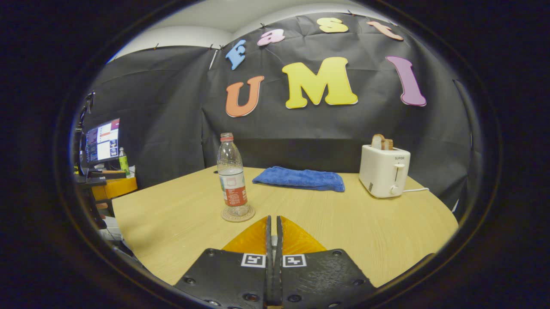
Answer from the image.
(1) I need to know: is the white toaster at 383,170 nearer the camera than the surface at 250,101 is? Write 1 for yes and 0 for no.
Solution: 1
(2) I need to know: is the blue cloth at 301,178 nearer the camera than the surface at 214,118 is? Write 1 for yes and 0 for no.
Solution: 1
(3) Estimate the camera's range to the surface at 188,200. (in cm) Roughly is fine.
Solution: 38 centimetres
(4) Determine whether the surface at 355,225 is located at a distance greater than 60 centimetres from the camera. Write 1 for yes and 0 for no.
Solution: 0
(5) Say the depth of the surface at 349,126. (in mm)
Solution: 525 millimetres
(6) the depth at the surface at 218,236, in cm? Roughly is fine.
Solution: 23 centimetres
